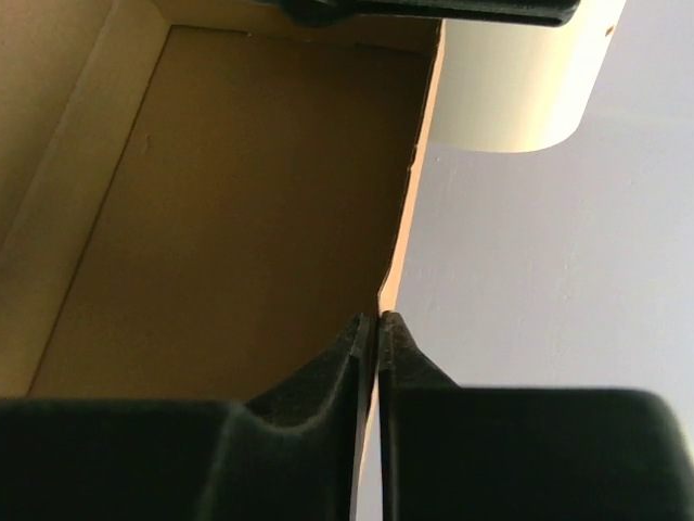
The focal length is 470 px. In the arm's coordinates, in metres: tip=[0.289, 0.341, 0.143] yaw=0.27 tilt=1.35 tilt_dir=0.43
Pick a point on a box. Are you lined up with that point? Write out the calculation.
Box: at (181, 141)
Spot straight below the gripper: (45, 268)
Gap right in the image ≈ 0.057 m
Gap up in the image ≈ 0.024 m
Image right, in the arm's axes = (cos(yaw), sin(yaw)) = (cos(0.27), sin(0.27)) = (0.964, 0.267)
Image up, in the arm's axes = (-sin(yaw), cos(yaw)) = (-0.267, 0.964)
Move = gap right × image right + gap up × image up = 0.057 × (0.964, 0.267) + 0.024 × (-0.267, 0.964) = (0.049, 0.038) m
Target = tip + move = (0.289, 0.341) + (0.049, 0.038) = (0.338, 0.379) m
Distance to move = √(0.049² + 0.038²) = 0.062 m
Lined up (within 0.02 m)? 0.062 ≥ 0.02, so no
